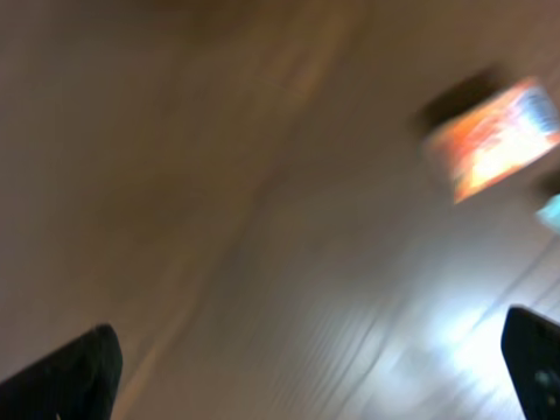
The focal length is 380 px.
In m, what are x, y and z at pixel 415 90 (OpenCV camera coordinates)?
(0.104, -0.092, 0.283)

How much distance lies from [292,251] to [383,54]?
0.170 meters

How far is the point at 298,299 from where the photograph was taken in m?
0.319

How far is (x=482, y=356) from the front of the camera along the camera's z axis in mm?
305

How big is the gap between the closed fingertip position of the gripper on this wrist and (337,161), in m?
0.220

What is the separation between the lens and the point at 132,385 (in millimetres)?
352

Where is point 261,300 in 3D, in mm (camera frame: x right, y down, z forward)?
(-15, 77, 324)

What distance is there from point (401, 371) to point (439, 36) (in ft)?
0.890

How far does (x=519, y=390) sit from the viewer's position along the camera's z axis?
3.19 inches

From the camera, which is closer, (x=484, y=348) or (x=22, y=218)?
(x=484, y=348)

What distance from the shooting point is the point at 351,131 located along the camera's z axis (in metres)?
0.294

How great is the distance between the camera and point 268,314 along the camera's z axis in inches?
12.78

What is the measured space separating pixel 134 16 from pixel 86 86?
69mm

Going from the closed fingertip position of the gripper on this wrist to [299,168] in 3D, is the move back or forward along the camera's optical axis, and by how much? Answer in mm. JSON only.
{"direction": "forward", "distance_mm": 209}

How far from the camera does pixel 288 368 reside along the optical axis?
0.329 meters

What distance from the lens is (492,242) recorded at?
0.954 feet

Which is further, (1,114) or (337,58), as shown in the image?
(1,114)

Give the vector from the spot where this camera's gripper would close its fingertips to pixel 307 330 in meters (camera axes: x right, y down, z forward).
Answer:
(0.019, 0.068, 0.227)

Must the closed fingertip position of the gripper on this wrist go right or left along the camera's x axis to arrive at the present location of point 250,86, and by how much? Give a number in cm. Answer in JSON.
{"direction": "left", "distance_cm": 2.8}

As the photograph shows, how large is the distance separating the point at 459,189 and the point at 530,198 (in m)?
0.055

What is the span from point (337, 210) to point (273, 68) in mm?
123

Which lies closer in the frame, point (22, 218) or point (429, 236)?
point (429, 236)

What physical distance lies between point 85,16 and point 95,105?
2.74 inches

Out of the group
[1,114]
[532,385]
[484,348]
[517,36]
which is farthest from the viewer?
[1,114]

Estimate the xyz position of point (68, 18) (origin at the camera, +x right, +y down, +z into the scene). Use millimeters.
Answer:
(-170, -155, 312)

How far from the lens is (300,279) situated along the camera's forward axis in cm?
31.7

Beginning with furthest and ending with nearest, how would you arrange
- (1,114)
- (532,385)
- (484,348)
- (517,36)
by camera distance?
(1,114), (484,348), (517,36), (532,385)
